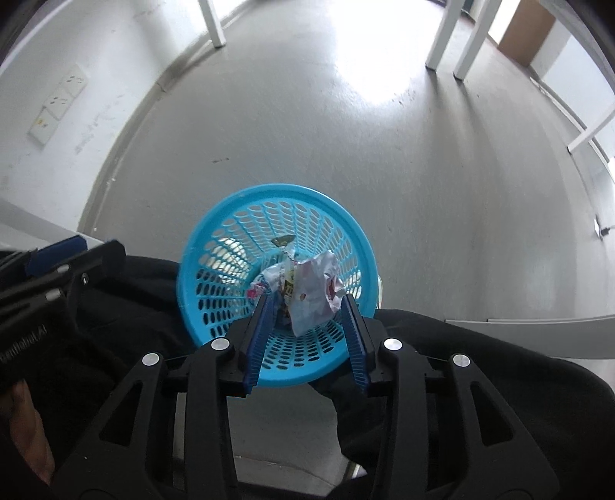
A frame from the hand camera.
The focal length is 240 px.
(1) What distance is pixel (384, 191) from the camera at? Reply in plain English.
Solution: Depth: 587 millimeters.
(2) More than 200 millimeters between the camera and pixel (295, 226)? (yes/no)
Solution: Yes.
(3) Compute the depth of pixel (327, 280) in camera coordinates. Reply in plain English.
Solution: It's 380 millimeters away.
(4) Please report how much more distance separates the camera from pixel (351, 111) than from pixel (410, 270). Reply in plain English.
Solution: Looks like 124 millimeters.
